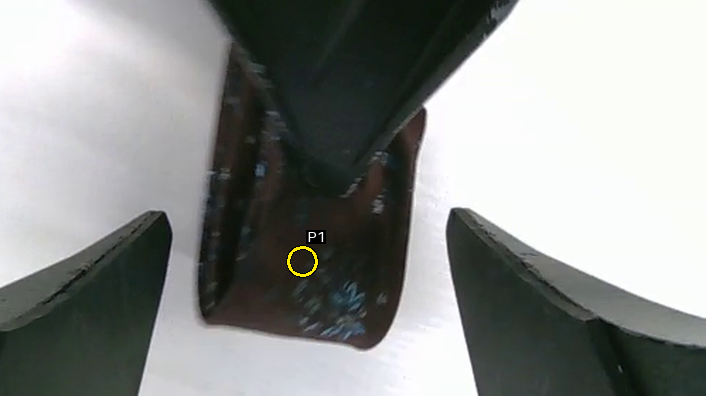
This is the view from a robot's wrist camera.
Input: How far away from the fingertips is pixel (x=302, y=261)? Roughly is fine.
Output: 12 mm
